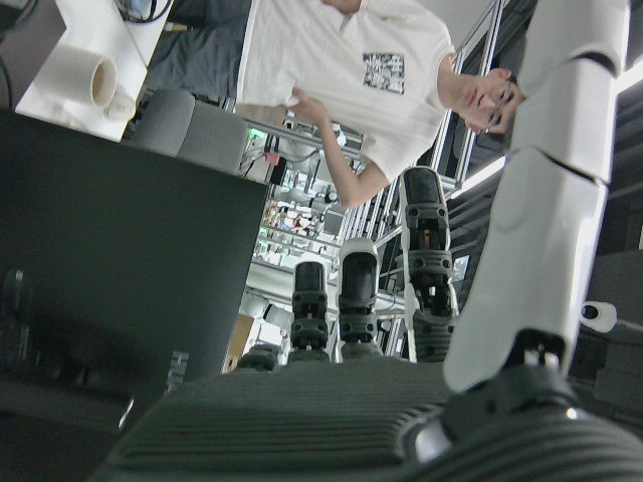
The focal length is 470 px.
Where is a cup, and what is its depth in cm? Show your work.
Pixel: (76, 74)
Endpoints: (70, 99), (84, 50)
Size in pixels = sqrt((84 - 70)^2 + (99 - 50)^2) = 51 px
Actual size ≈ 7.7 cm
Distance from the camera = focal length * actual size / size in pixels = 470 * 7.7 / 51 = 71.0 cm
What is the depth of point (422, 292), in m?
0.197
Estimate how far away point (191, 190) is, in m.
0.488
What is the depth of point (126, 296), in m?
0.510
